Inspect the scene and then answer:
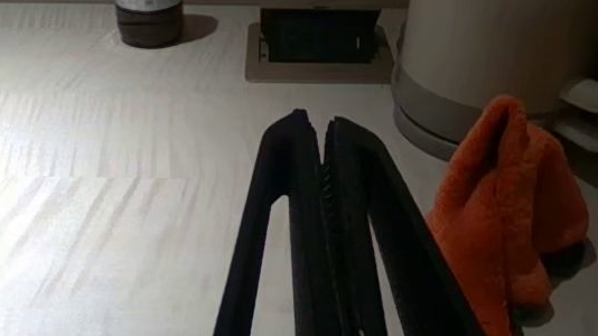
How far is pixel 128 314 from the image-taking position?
408mm

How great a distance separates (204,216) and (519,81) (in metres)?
0.232

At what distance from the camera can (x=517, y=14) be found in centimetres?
47.5

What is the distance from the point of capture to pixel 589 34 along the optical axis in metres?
0.487

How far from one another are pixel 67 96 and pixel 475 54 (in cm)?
33.7

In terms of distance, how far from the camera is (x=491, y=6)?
479 mm

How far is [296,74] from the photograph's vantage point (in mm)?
658

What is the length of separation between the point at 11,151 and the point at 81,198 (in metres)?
0.086

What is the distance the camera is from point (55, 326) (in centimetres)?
39.6

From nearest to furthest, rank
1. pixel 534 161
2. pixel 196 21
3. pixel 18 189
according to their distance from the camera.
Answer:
pixel 534 161 → pixel 18 189 → pixel 196 21

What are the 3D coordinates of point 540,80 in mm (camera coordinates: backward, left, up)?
(-495, -162, 59)

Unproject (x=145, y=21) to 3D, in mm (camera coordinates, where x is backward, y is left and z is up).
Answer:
(-674, 146, 137)

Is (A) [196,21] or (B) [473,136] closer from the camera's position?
(B) [473,136]

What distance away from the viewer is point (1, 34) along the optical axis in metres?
0.709

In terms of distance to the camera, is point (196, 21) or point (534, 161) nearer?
point (534, 161)

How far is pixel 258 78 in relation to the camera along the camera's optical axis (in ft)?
2.128

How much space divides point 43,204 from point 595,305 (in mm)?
358

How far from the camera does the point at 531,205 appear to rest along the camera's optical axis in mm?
400

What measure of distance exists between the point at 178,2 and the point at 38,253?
323 millimetres

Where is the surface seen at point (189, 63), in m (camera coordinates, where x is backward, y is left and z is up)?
(-0.669, 0.103, 0.097)

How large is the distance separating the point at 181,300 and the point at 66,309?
6.6 centimetres

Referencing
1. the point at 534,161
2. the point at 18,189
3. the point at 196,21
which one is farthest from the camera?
the point at 196,21
